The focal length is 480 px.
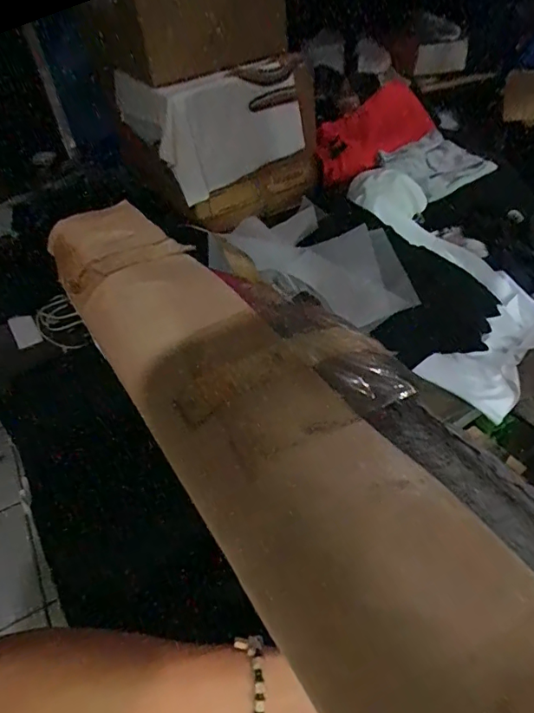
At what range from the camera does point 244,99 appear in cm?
97.8

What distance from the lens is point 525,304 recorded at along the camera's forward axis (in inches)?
37.22

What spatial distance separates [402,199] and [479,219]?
23.1cm

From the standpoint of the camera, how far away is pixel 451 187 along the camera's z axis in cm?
112.4

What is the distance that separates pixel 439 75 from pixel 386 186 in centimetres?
117.5

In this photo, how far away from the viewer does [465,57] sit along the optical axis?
186.1 centimetres

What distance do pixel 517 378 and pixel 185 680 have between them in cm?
70.6

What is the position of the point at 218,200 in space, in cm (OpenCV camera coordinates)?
(-11.6, -36.8, 114.6)

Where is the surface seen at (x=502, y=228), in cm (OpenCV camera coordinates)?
(50.7, -27.6, 104.3)

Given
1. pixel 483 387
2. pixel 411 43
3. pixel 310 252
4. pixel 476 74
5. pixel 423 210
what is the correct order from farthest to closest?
pixel 476 74
pixel 411 43
pixel 423 210
pixel 310 252
pixel 483 387

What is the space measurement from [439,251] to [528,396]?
364mm

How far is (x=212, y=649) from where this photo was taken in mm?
378

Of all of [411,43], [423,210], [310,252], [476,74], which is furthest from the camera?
[476,74]

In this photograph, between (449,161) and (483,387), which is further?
(449,161)

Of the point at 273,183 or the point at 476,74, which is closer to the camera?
the point at 273,183

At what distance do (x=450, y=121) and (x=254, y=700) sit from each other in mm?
2211

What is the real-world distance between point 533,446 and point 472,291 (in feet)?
1.002

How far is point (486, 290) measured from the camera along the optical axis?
94.5 centimetres

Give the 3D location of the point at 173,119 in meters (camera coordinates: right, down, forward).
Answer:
(-0.176, -0.448, 0.915)

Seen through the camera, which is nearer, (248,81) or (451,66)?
(248,81)

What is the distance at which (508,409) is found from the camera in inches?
30.28

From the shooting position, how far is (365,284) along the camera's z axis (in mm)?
822

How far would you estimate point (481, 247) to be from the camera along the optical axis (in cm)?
102.6
